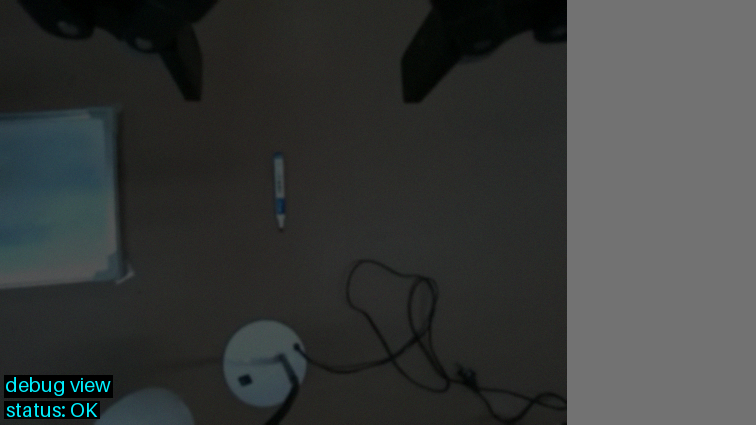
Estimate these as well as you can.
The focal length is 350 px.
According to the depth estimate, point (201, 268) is 23.2 inches from the camera.
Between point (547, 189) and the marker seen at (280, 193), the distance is 19.7 inches.
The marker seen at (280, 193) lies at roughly 23.6 inches from the camera.
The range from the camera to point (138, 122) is 23.7 inches.
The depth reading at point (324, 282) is 23.6 inches.
